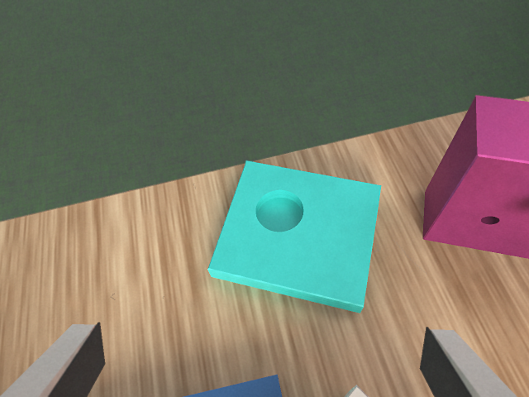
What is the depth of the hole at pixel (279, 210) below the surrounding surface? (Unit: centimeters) About 0.7 cm
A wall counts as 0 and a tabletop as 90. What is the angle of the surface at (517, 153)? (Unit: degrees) About 90 degrees
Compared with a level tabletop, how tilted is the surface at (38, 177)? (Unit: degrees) About 0 degrees
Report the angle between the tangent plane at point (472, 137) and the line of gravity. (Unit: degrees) About 0 degrees
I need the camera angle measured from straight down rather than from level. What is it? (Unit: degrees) About 31 degrees
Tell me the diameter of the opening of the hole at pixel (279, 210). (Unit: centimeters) About 2.2 cm
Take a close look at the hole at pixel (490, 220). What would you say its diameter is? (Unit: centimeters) About 0.6 cm
